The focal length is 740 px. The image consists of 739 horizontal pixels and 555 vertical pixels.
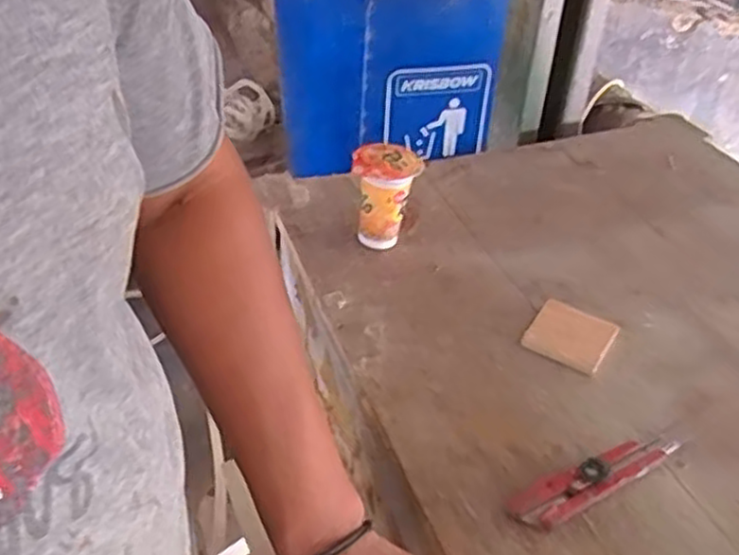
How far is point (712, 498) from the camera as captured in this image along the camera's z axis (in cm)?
56.2

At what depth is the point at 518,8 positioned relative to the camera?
0.94m

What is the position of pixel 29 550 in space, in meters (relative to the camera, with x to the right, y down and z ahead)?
(-0.117, 0.094, 0.256)

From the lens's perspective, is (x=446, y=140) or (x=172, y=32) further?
(x=446, y=140)

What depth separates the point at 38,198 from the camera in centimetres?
21.7

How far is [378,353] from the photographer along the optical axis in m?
0.66

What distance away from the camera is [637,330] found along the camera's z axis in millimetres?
694

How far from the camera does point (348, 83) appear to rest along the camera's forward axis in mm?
1309

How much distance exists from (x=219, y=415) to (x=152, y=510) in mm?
109

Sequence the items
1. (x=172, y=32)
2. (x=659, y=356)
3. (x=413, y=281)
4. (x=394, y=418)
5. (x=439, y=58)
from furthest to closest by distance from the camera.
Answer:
1. (x=439, y=58)
2. (x=413, y=281)
3. (x=659, y=356)
4. (x=394, y=418)
5. (x=172, y=32)

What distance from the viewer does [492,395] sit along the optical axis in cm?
63.0

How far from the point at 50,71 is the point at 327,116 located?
3.768 feet

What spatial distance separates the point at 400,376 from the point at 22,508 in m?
0.41

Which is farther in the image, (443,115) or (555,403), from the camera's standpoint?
(443,115)

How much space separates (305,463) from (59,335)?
0.20m

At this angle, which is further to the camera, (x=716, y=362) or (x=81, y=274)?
(x=716, y=362)

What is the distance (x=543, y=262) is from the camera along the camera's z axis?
784 mm

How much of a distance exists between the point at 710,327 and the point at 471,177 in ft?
1.07

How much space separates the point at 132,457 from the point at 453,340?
16.41 inches

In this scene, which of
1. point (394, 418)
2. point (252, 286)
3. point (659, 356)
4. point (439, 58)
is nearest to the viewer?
point (252, 286)

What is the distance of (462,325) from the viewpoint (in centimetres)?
70.0

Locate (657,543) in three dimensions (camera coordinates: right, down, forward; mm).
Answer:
(202, 186, 529)

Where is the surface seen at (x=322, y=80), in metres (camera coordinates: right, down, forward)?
(-0.085, -0.352, 1.318)
